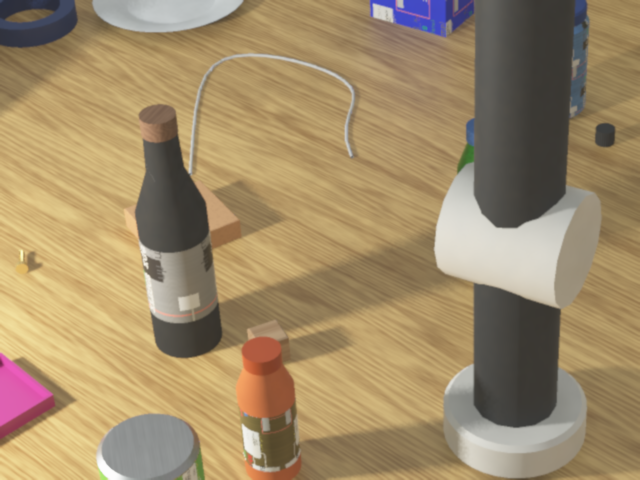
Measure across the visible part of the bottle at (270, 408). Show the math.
Actual size: about 4.3 cm
Endpoints: (239, 411), (296, 406)
Size in pixels = sqrt((296 - 239)^2 + (411 - 406)^2) = 57 px
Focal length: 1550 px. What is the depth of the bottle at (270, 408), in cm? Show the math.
Depth = focal length * actual size / size in pixels = 1550 * 4.3 / 57 = 116.9 cm
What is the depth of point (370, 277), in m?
1.423
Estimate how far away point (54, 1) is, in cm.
186.3
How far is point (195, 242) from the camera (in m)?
1.282
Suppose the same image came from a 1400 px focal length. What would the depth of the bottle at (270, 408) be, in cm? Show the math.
Depth = focal length * actual size / size in pixels = 1400 * 4.3 / 57 = 105.6 cm
